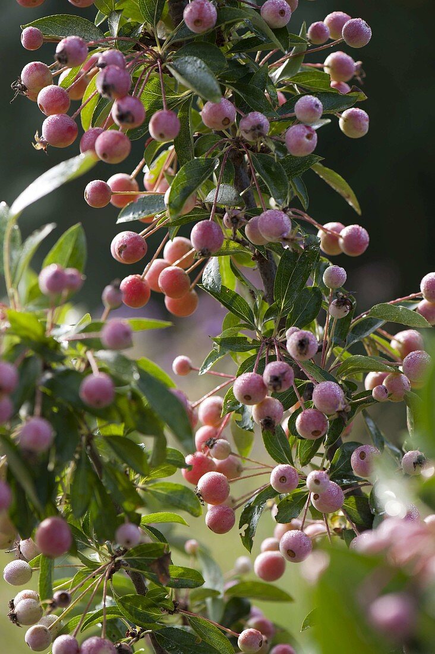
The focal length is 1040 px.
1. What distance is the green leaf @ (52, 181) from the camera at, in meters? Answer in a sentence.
The depth of the green leaf @ (52, 181) is 0.333 m.
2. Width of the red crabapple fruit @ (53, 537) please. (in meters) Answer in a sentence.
A gripper closing on the red crabapple fruit @ (53, 537) needs an opening of about 0.012 m.
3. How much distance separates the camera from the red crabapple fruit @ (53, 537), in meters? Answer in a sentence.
The red crabapple fruit @ (53, 537) lies at roughly 0.323 m from the camera.
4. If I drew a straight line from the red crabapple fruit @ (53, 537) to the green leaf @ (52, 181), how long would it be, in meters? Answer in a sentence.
The vector from the red crabapple fruit @ (53, 537) to the green leaf @ (52, 181) has a length of 0.113 m.
